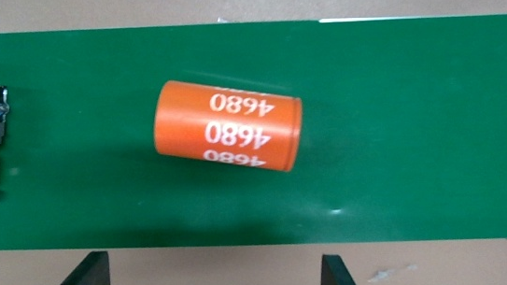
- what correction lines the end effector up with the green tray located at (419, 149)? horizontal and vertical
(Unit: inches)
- Translate 5.1 inches to the right and 1.5 inches up.
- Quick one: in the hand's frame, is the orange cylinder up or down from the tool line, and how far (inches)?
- Approximately 2.3 inches up.
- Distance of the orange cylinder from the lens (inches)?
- I'd say 7.7 inches.
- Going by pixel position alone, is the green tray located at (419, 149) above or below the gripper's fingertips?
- The green tray located at (419, 149) appears above the gripper's fingertips in the photo.
